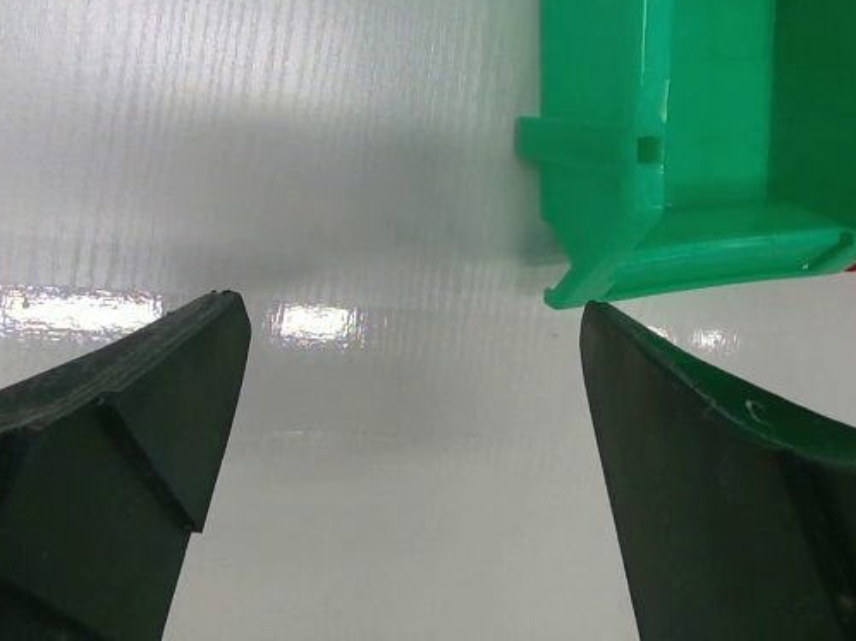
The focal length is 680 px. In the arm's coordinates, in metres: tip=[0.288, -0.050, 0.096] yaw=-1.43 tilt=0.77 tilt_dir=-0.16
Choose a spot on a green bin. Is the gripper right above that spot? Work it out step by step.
Green bin: pixel (743, 126)
Spot straight below the gripper: (353, 242)
Gap right in the picture ≈ 0.151 m
Gap up in the picture ≈ 0.039 m
Picture right, in the arm's axes = (cos(yaw), sin(yaw)) = (cos(-1.43), sin(-1.43)) = (0.140, -0.990)
Picture up, in the arm's axes = (-sin(yaw), cos(yaw)) = (0.990, 0.140)
Move = gap right × picture right + gap up × picture up = 0.151 × (0.140, -0.990) + 0.039 × (0.990, 0.140) = (0.060, -0.144) m
Target = tip + move = (0.288, -0.050) + (0.060, -0.144) = (0.348, -0.194) m
Distance to move = √(0.060² + (-0.144)²) = 0.156 m
Lined up (within 0.02 m)? 0.156 ≥ 0.02, so no
